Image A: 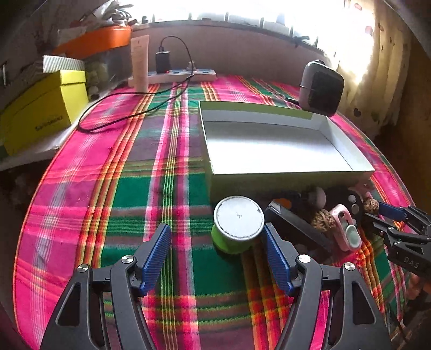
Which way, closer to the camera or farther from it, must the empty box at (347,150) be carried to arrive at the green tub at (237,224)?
closer

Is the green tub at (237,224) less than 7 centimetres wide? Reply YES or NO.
YES.

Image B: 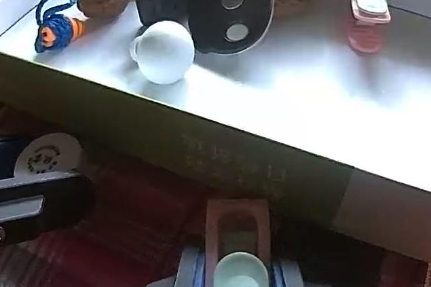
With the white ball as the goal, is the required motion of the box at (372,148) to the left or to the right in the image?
left

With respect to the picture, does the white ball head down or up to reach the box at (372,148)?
down

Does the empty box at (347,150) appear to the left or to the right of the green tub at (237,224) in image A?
right

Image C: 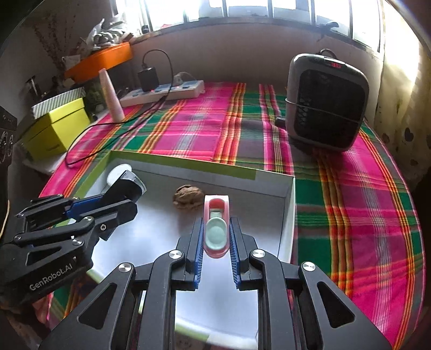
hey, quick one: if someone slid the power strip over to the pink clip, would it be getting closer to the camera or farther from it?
closer

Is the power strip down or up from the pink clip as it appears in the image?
up

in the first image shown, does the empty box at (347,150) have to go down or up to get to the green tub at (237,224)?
down

